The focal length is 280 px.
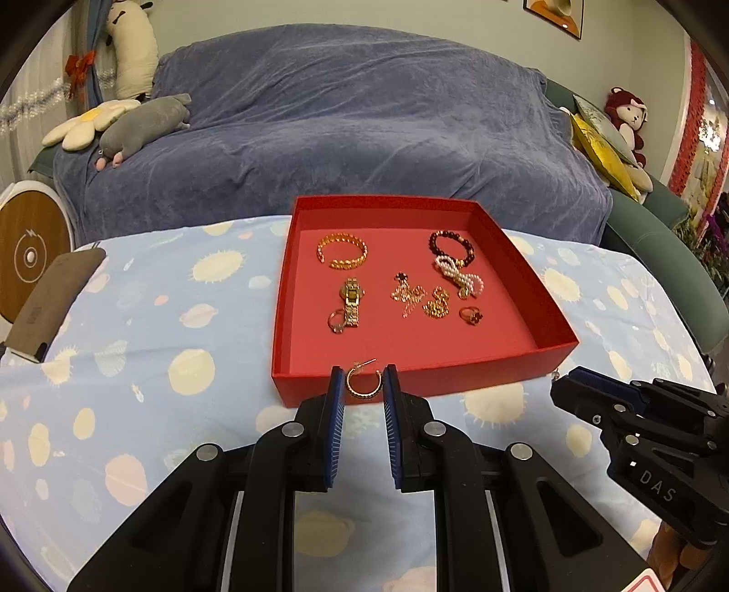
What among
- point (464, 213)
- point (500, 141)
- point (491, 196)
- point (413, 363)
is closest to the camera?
point (413, 363)

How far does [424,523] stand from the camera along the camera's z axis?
14.0 centimetres

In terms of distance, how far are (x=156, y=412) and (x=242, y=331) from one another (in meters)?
0.108

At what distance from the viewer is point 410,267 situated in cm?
31.3

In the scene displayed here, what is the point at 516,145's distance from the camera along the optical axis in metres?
0.850

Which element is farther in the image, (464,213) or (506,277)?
(464,213)

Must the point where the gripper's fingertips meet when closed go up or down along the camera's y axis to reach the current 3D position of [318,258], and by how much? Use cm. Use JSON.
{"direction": "up", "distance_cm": 8.8}

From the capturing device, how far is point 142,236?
32.9 centimetres

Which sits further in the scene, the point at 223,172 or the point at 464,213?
the point at 223,172

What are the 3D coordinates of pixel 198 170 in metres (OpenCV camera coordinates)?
(-0.481, -0.389, 0.638)

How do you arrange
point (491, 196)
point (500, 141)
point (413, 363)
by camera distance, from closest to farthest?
point (413, 363) < point (491, 196) < point (500, 141)

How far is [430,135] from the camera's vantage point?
2.555 ft

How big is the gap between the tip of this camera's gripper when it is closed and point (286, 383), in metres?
0.060

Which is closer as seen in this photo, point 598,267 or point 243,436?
point 243,436

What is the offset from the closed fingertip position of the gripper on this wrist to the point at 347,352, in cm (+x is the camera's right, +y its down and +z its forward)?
(-1.5, 0.4, 10.0)

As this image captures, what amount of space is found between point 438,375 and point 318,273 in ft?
0.564

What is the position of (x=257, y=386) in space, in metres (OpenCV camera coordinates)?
(-0.083, 0.062, 0.200)

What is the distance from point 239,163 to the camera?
0.656 m

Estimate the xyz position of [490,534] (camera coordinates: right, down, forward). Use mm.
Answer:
(26, 47, 40)

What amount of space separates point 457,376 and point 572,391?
0.082 m

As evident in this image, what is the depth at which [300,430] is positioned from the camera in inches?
3.02

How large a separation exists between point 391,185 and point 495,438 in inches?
27.54

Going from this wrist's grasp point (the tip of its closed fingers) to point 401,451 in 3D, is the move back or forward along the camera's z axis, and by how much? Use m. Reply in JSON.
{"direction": "back", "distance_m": 0.057}

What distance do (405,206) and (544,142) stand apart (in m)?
1.112

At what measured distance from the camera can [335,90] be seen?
2.780ft

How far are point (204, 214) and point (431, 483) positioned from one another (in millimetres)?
879

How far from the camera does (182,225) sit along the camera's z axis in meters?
0.716
